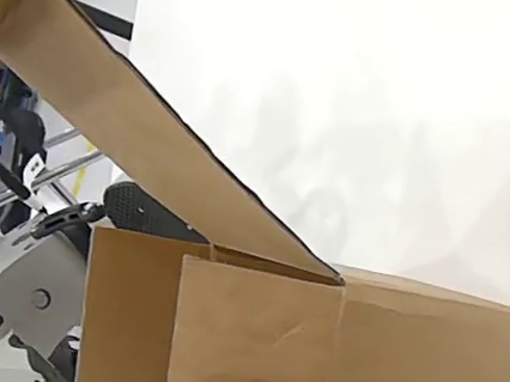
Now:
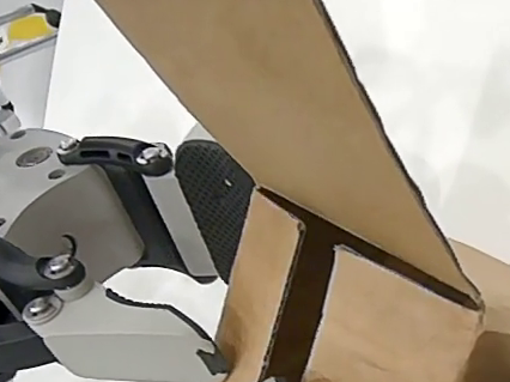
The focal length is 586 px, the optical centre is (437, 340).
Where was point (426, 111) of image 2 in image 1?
[377, 163]
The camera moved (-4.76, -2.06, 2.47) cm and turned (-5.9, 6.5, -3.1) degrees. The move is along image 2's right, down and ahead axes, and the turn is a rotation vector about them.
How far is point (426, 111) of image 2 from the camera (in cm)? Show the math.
In image 1: (377, 163)
Lens distortion: small
With the camera's turn undone = (377, 163) rotated by (5.9, -6.5, 3.1) degrees = (317, 86)
Shift in x = 317 - 426 = -109 px
Pixels from centre = 317 - 437 = -120 px
Depth = (focal length * move right - pixels from centre * move ahead) / shift = (586 * (-4.76) - (-120) * 2.47) / (-109) = (-2789.36 - (-296.4)) / (-109) = -2492.96 / (-109) = 22.9 cm
